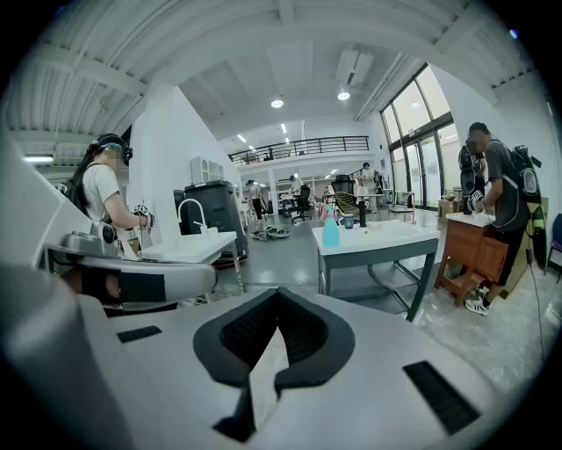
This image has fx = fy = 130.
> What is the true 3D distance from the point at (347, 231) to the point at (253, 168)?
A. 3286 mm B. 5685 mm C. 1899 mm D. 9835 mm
B.
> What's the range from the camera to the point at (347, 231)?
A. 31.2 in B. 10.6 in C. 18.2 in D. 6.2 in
A.
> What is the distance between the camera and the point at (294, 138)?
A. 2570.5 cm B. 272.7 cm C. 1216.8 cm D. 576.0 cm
D.
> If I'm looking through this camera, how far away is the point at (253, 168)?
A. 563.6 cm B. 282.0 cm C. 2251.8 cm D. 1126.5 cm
A.
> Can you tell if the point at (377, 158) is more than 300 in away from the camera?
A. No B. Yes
A.
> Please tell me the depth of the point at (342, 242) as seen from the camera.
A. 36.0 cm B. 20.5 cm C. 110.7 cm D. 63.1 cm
D.
